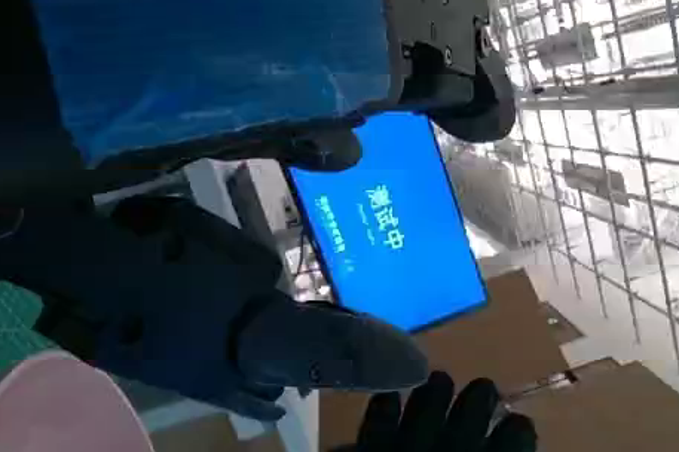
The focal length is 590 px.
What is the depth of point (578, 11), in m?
4.37
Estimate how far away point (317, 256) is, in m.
1.39
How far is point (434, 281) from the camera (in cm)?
141.4
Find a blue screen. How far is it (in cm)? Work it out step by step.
Pixel: (382, 231)
Edge pixels: (315, 250), (456, 203)
Size in the image = √((456 − 315)² + (250 − 203)²) = 149 px
Physical size ≈ 35.2 cm
Depth = focal length × physical size / size in the image = 590 × 35.2 / 149 = 139.4 cm
